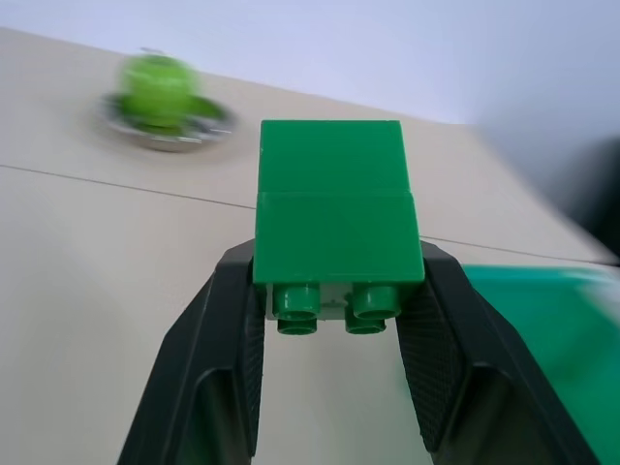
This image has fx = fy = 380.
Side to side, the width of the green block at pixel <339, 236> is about 3.1 cm.
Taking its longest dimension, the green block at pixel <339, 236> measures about 4.4 cm.
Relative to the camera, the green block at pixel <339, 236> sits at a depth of 7.4 cm.
